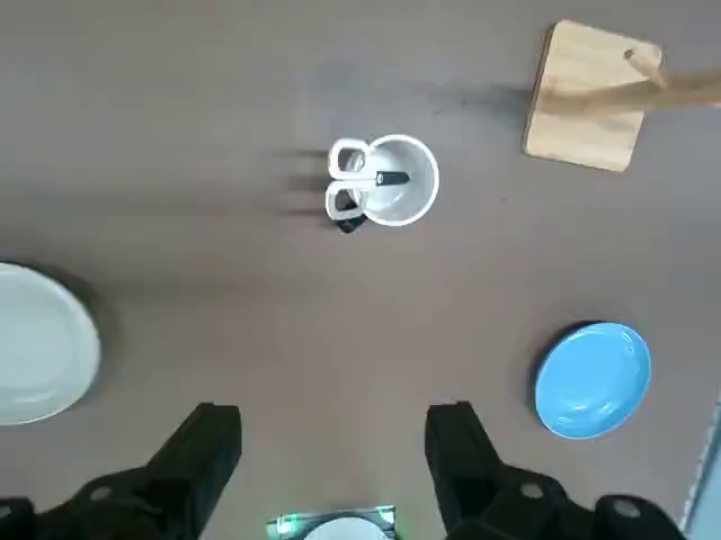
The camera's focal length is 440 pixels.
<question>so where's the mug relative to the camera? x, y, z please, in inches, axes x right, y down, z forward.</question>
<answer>(1.6, -3.5, 21.1)</answer>
